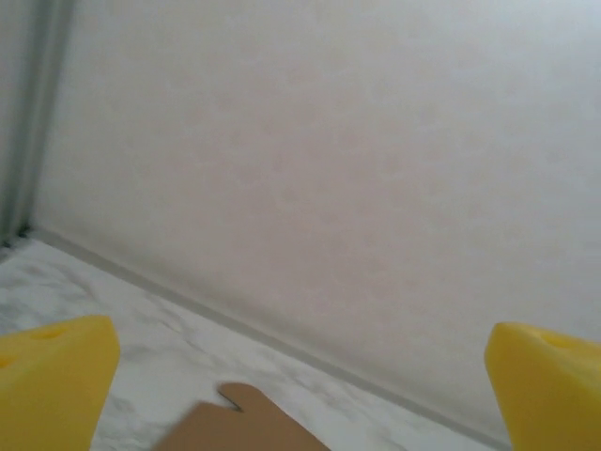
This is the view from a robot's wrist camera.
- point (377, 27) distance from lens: 40.1 centimeters.
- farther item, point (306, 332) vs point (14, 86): Point (306, 332).
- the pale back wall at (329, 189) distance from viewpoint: 49.1 centimeters.
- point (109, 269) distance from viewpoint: 55.1 centimeters.
